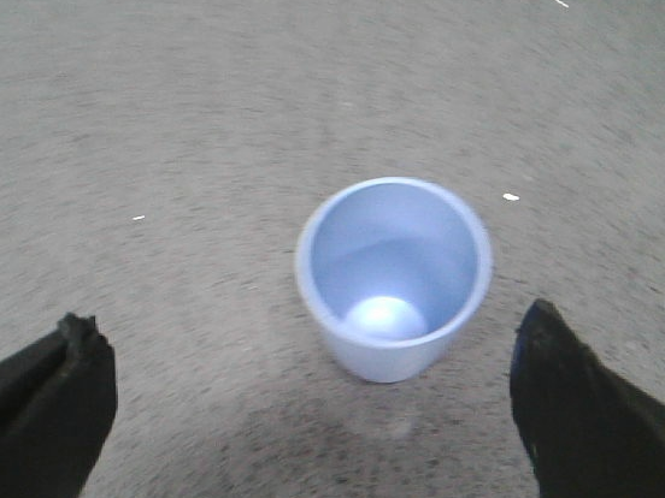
Of the spot at (x=422, y=301) and the spot at (x=24, y=1), the camera is farther from the spot at (x=24, y=1).
The distance between the lens and the spot at (x=433, y=444) is 313 millimetres.
The spot at (x=221, y=175) is at a depth of 400 millimetres.
The distance between the lens and the spot at (x=360, y=308) is 349 millimetres.
The estimated depth of the spot at (x=12, y=104) from the camera is 440 millimetres.
The distance from the camera to the spot at (x=158, y=76) is 445 millimetres.
The spot at (x=12, y=104) lies at a distance from the spot at (x=433, y=444) of about 380 millimetres.
